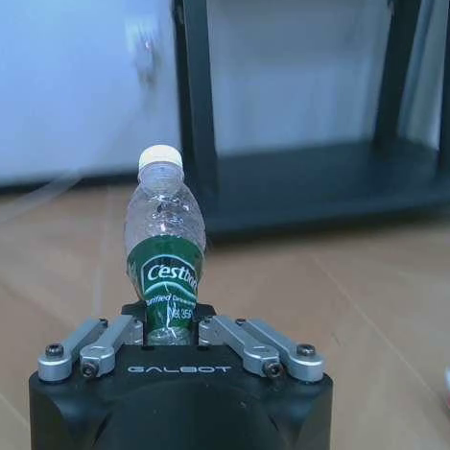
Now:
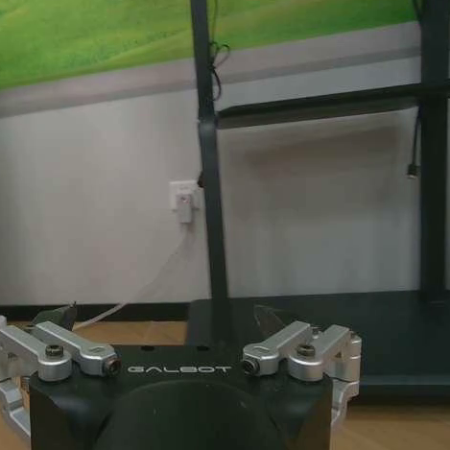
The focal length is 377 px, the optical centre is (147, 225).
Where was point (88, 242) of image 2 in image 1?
[31, 106]
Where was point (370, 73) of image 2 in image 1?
out of view
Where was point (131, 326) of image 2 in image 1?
[91, 199]
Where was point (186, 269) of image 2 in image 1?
[147, 131]
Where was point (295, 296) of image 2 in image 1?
[259, 152]
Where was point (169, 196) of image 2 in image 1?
[127, 41]
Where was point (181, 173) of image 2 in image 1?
[140, 14]
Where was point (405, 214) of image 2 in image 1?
[366, 62]
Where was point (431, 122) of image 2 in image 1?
out of view
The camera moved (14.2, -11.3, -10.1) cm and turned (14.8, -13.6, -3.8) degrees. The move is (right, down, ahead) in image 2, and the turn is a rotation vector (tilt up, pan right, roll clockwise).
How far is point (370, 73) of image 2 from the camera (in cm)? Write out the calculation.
In image 1: out of view, so can't triangulate
Estimated depth ≈ 96.6 cm
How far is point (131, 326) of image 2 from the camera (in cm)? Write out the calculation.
In image 1: (91, 199)
Lens distortion: small
Corrected for the turn = (91, 199) rotated by (-14.8, 13.6, 3.8) degrees = (180, 297)
Parallax in x = 180 - 131 = 49 px
Pixels from centre = 180 - 147 = 33 px
Depth = (focal length · move right - pixels from centre · move ahead) / parallax = (377 · 14.2 - 33 · (-10.1)) / 49 = (5353.4 - (-333.3)) / 49 = 5686.7 / 49 = 116.1 cm
